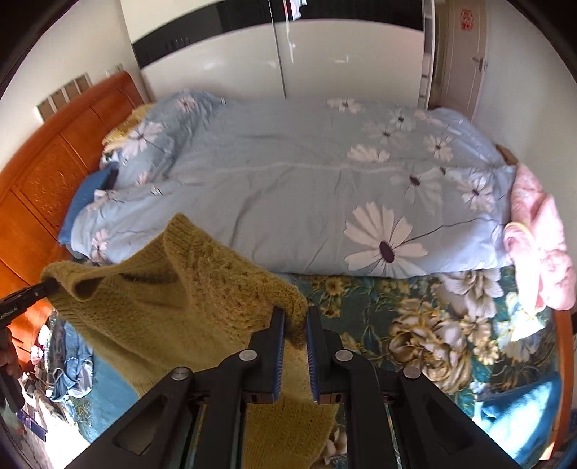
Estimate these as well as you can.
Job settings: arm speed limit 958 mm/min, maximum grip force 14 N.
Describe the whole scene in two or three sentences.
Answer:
The view looks over a bed with an orange-brown wooden headboard on the left, a pale blue-grey daisy-print cover, and a darker floral fabric nearer the camera. Black gripper fingers hold up a mustard-brown cloth in the foreground, and a pink fabric item lies at the right side of the bed. Behind the bed are glossy white panels with a dark band and a pale door.
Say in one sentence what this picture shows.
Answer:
A two-fingered black gripper is holding a mustard-brown piece of fabric above a bed with floral bedding, while part of another black gripper shows at the left edge.
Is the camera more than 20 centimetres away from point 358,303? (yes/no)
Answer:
Yes.
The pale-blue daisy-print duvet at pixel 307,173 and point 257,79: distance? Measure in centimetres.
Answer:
95.0 centimetres.
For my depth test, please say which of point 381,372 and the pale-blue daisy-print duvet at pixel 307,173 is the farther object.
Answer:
The pale-blue daisy-print duvet at pixel 307,173.
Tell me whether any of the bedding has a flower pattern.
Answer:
Yes, some of the bedding is printed with flowers.
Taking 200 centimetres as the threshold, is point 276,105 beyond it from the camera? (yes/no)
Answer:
No.
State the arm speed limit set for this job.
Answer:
The arm speed limit is 958 mm/min.
